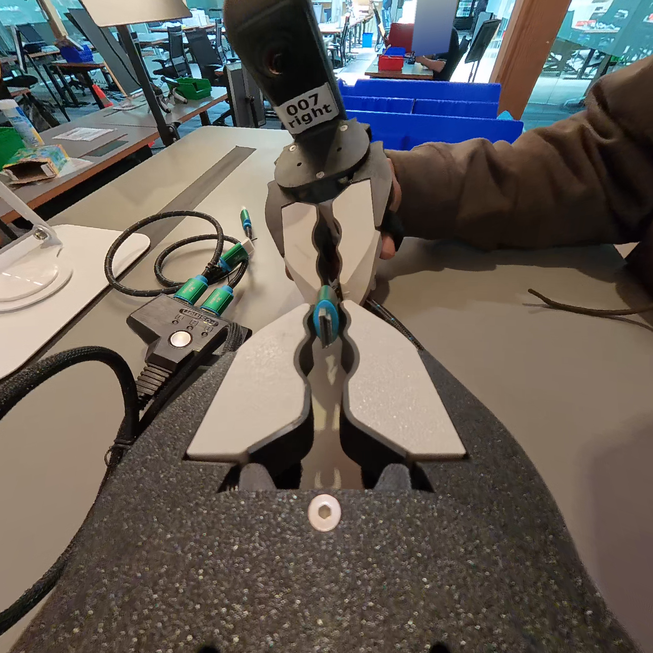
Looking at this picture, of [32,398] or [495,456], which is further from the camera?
[32,398]

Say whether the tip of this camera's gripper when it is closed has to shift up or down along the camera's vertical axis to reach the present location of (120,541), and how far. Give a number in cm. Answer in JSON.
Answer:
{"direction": "down", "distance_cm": 4.8}

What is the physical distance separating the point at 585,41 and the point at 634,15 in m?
0.57

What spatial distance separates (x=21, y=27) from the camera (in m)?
4.31

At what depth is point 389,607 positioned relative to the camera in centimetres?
4.0

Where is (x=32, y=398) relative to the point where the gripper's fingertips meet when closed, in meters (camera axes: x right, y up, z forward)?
(-0.236, -0.068, 0.076)

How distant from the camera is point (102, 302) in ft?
0.94

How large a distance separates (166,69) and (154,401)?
6589mm

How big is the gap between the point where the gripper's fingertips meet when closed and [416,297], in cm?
17.4

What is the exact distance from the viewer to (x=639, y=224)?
288 mm

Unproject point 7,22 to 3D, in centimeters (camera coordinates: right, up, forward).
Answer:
(-510.0, 485.5, 437.7)

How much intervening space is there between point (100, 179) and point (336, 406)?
2.07 meters

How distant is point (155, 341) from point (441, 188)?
298 mm

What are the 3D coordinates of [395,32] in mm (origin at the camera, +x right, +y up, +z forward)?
(787, 3381, 3147)

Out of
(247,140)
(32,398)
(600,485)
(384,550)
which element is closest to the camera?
(384,550)

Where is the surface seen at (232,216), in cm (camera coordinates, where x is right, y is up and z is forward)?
(-13.6, 16.0, 39.6)

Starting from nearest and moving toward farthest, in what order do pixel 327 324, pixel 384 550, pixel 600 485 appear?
pixel 384 550, pixel 327 324, pixel 600 485

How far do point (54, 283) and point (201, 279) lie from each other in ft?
0.58

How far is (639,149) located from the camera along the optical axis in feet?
0.83

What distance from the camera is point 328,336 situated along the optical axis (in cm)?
11.2

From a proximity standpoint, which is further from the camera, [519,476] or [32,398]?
[32,398]

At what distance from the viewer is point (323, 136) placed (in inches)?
7.93

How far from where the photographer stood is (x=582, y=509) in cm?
16.9

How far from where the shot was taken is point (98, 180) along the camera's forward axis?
1.55 m

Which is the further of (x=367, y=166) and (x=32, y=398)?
(x=32, y=398)

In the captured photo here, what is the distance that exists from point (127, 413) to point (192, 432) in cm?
14.9

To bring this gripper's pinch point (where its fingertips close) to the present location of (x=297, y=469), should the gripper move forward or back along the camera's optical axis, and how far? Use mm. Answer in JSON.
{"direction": "forward", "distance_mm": 42}
